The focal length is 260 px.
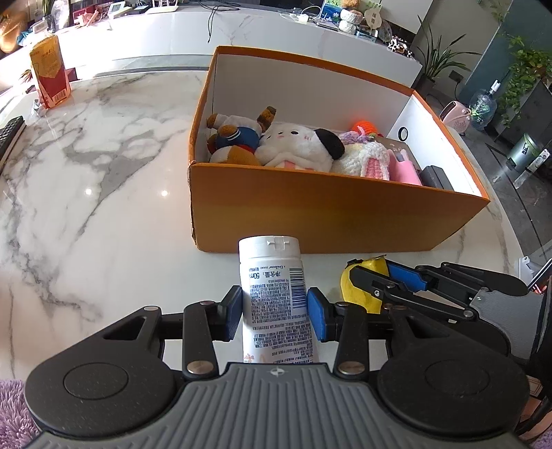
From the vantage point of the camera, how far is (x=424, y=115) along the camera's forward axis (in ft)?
0.991

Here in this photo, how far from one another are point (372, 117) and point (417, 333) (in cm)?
36.9

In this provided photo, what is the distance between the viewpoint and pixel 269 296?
0.145m

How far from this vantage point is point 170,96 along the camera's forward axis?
361 millimetres

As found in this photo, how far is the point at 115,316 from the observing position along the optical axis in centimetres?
18.9

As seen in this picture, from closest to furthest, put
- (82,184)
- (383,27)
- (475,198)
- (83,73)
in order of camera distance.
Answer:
(475,198), (82,184), (83,73), (383,27)

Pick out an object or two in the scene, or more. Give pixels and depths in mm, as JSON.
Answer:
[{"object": "orange box", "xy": [331, 214], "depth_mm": 200}]

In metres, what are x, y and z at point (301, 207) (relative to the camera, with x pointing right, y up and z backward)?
(0.018, 0.017, -0.188)

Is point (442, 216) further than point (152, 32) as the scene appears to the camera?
No

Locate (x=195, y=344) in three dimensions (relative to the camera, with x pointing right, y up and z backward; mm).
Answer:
(-25, -35, -72)

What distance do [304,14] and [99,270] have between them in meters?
1.814

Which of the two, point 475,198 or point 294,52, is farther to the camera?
point 294,52

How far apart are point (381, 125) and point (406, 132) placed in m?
0.046

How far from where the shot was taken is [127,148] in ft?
0.942

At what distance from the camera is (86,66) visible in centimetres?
110.8

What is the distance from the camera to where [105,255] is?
0.705 feet

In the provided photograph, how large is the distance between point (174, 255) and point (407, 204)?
21.7 cm

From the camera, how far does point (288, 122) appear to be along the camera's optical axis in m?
0.362
